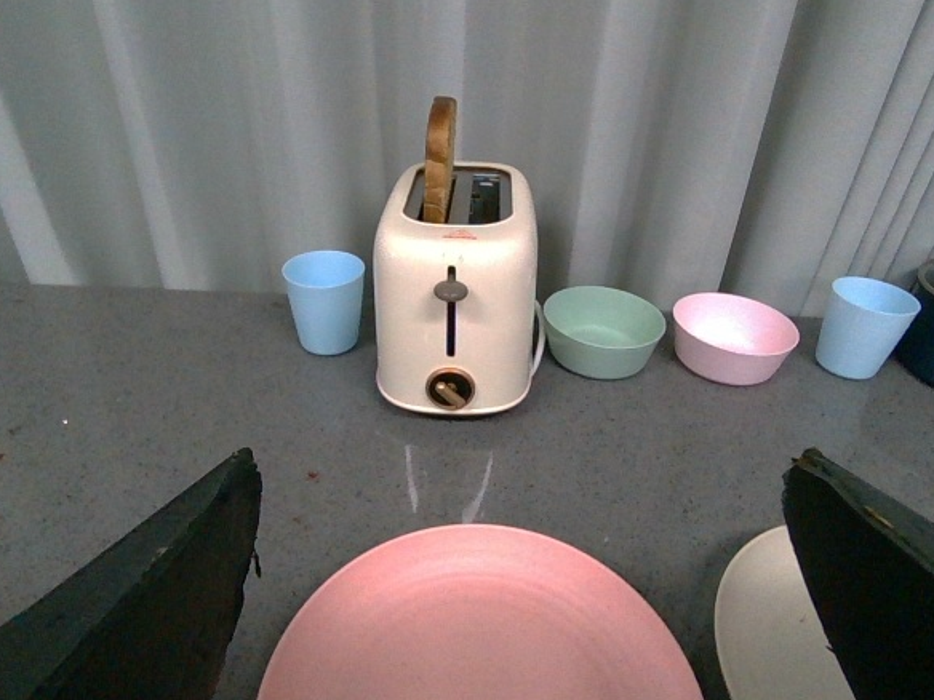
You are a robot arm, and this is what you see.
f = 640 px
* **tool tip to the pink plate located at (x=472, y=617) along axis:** 17.6 cm.
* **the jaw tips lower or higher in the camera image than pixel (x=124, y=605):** Higher.
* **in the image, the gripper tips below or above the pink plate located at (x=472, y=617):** Above.
